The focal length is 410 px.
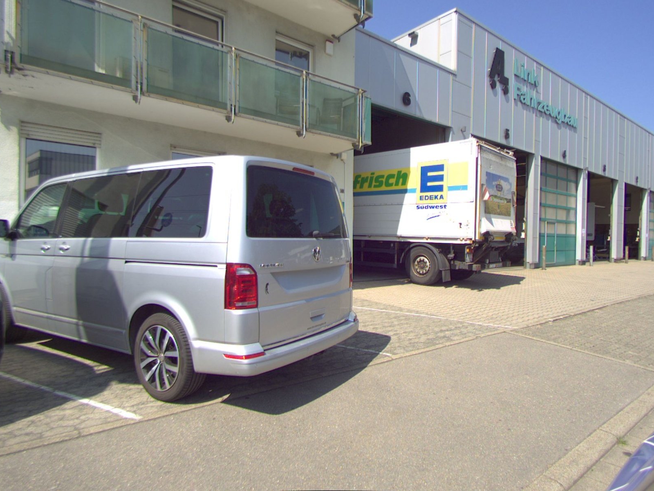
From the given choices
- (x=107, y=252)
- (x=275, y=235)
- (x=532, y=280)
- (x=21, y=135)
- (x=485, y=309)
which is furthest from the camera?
(x=532, y=280)

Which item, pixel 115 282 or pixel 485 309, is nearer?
pixel 115 282

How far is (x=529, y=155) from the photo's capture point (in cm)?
1720

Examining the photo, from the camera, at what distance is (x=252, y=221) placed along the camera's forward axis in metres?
2.93

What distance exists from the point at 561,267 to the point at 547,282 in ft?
22.2

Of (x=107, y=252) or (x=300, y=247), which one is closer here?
(x=300, y=247)

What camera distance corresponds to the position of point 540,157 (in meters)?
17.2

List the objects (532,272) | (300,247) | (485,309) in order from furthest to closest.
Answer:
1. (532,272)
2. (485,309)
3. (300,247)

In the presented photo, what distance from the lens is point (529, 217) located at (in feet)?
56.6

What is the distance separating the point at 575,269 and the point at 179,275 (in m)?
18.4

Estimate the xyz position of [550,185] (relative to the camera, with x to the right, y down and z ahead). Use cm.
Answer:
(1021, -264, 1842)

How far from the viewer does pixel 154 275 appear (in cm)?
327

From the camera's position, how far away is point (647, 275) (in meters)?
15.6

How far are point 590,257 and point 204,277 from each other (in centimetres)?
2785

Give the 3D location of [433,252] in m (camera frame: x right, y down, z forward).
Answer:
(2.79, 0.18, 10.59)

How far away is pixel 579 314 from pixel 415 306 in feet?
10.0

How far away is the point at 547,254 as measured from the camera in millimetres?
18311

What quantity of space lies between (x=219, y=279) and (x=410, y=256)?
28.8 feet

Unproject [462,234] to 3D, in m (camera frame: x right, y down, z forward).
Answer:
(3.35, -0.26, 9.96)

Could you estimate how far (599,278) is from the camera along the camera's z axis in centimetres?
1383

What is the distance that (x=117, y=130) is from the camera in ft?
22.8

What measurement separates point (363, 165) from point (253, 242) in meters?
9.60

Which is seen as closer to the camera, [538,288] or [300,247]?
[300,247]
